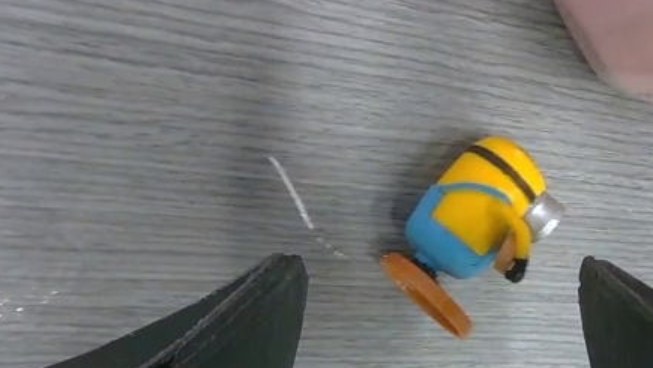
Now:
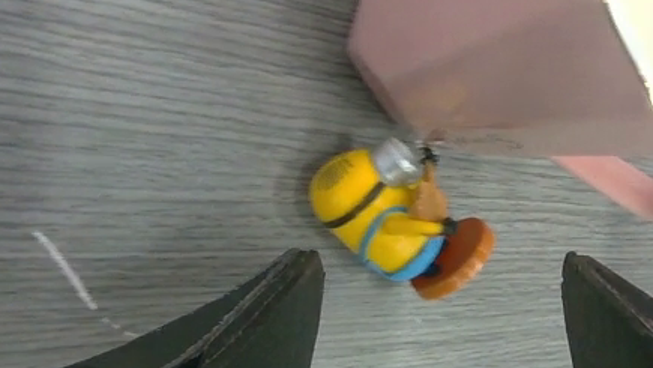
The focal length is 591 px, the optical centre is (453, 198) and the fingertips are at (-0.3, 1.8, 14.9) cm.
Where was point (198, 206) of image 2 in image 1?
[403, 145]
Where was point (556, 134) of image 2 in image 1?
out of view
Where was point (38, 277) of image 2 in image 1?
[271, 196]
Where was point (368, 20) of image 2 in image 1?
out of view
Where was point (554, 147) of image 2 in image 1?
out of view
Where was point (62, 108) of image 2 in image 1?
[296, 49]
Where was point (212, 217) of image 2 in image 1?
[414, 155]
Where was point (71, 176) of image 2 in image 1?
[300, 110]
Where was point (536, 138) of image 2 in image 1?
out of view
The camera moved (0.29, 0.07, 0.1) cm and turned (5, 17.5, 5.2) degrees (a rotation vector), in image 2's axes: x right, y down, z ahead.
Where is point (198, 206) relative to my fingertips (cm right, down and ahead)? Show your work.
Same point in image 1: (403, 145)
Lens distortion: small, but the parallax is too slight for a reliable depth
Depth by eye ≈ 16.3 cm
Right of the camera = (x - centre x) × depth / focal length = (198 - 453) × 16.3 / 591 = -7.0 cm
Down from the camera = (y - centre y) × depth / focal length = (206 - 198) × 16.3 / 591 = 0.2 cm
Offset = (right, down, depth) - fingertips = (-7.0, 0.2, 16.3) - (-0.3, 1.8, 14.9) = (-6.7, -1.6, 1.4) cm
Between the fingers? no
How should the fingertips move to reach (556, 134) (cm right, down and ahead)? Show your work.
Same point in image 1: out of view, so can't triangulate
Depth by eye ≈ 13.2 cm
Right of the camera = (x - centre x) × depth / focal length = (556 - 453) × 13.2 / 591 = 2.3 cm
Down from the camera = (y - centre y) × depth / focal length = (134 - 198) × 13.2 / 591 = -1.4 cm
Offset = (right, down, depth) - fingertips = (2.3, -1.4, 13.2) - (-0.3, 1.8, 14.9) = (2.6, -3.2, -1.7) cm
Between the fingers? no
